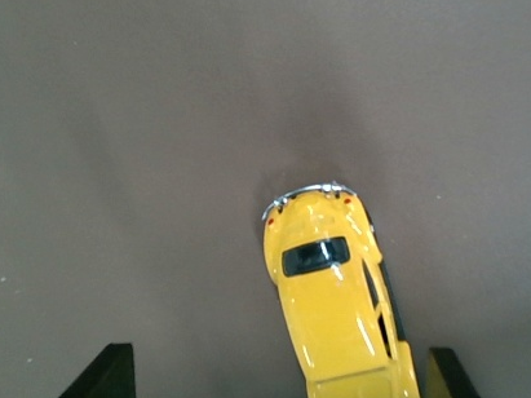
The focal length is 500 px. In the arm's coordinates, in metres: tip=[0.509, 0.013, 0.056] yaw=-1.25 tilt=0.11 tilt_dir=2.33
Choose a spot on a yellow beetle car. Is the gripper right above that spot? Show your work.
Yellow beetle car: at (322, 255)
Spot straight below the gripper: (297, 316)
Offset right in the image ≈ 0.010 m
Offset up in the image ≈ 0.024 m
Image right, in the arm's axes = (cos(yaw), sin(yaw)) = (cos(-1.25), sin(-1.25)) = (0.315, -0.949)
Image up, in the arm's axes = (-sin(yaw), cos(yaw)) = (0.949, 0.315)
Move = offset right × image right + offset up × image up = 0.010 × (0.315, -0.949) + 0.024 × (0.949, 0.315) = (0.026, -0.002) m
Goal = tip + move = (0.509, 0.013) + (0.026, -0.002) = (0.535, 0.011) m
Distance to move = √(0.026² + (-0.002)²) = 0.026 m
Lined up (within 0.02 m)? 0.026 ≥ 0.02, so no
